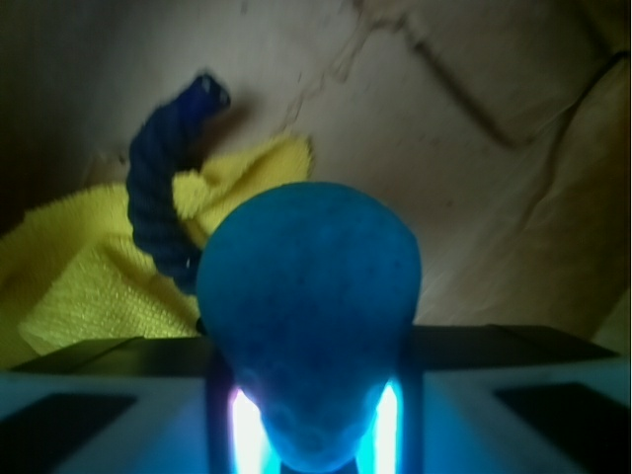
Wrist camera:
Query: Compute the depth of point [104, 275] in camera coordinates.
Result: about 5.4 in
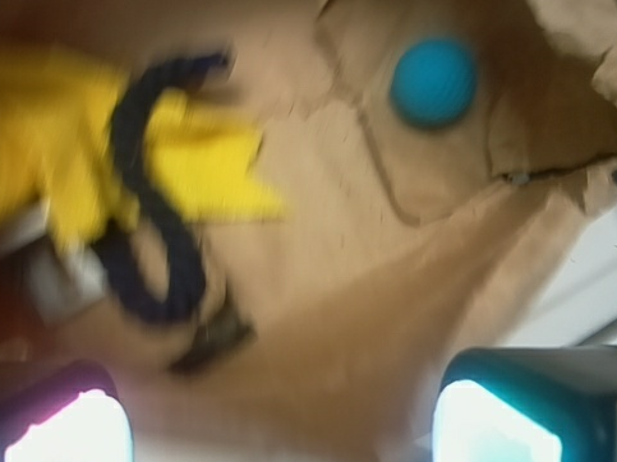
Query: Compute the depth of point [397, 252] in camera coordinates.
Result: about 9.5 in
